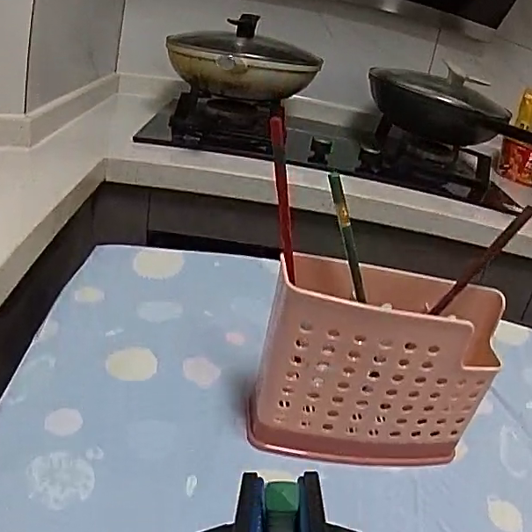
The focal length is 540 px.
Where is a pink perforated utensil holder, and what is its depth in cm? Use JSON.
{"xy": [374, 384], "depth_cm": 39.1}
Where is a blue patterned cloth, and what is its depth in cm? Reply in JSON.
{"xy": [114, 448], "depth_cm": 39.0}
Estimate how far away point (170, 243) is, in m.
0.876
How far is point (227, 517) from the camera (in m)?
0.365
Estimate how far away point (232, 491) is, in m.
0.384
